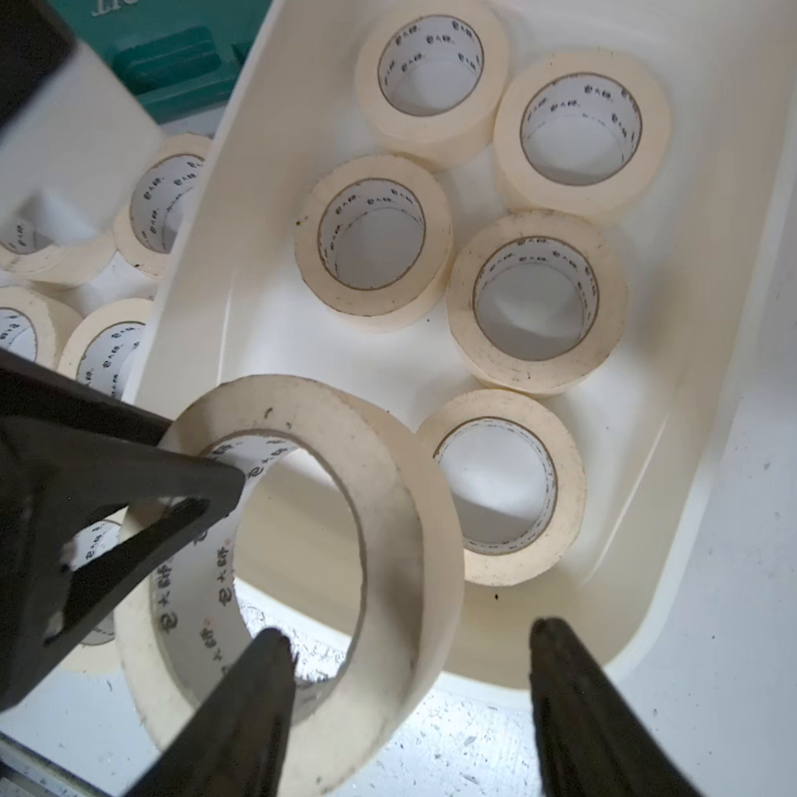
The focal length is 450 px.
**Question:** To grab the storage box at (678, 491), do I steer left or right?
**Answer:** Right

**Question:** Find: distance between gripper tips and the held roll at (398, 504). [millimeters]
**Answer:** 35 mm

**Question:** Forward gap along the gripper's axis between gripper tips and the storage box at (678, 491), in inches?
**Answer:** 4.9 in

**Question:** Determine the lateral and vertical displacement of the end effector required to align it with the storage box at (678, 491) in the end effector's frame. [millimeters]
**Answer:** 140 mm to the right; 55 mm down

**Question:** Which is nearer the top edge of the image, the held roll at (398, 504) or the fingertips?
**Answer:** The held roll at (398, 504)

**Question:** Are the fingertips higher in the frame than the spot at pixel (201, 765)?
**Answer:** Yes

